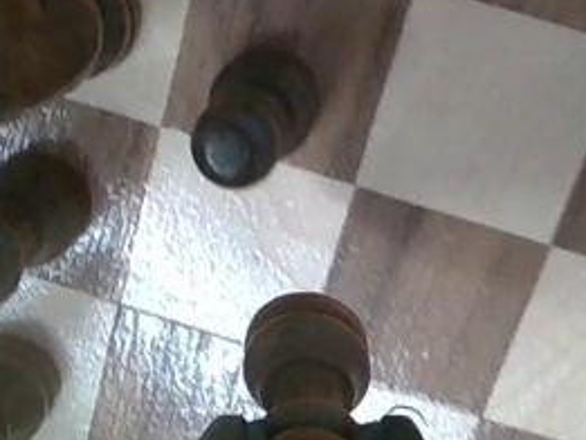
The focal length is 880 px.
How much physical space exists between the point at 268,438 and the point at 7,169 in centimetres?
6.1

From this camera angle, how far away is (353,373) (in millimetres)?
106

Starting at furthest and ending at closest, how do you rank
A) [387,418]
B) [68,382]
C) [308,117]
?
[68,382] → [308,117] → [387,418]

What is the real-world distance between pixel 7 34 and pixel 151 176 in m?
0.042

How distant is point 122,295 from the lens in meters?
0.140

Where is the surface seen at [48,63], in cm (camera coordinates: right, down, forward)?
(-2.8, -1.8, 10.0)

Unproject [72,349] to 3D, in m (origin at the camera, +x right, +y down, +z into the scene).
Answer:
(-0.036, 0.021, 0.145)

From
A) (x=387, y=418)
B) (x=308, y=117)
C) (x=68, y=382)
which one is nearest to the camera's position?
(x=387, y=418)

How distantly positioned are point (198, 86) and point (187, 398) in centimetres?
5.2

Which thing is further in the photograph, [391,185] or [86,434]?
[86,434]

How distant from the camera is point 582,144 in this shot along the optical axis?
12.2 cm

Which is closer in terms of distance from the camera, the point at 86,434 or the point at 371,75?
the point at 371,75

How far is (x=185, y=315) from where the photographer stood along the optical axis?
140mm

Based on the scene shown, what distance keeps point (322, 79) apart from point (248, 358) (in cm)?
4.1

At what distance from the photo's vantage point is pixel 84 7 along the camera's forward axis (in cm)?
10.7

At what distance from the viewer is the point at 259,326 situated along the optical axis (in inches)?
4.38

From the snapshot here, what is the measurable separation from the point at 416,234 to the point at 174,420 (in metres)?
0.052

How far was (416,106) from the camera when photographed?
0.404 ft

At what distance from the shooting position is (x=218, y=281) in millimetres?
137

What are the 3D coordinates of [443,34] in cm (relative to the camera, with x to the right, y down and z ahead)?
(2.1, -2.5, 11.9)

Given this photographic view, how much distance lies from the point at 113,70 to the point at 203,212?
25mm

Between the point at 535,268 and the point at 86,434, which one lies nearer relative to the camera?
the point at 535,268

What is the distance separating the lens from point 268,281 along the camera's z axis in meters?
0.136
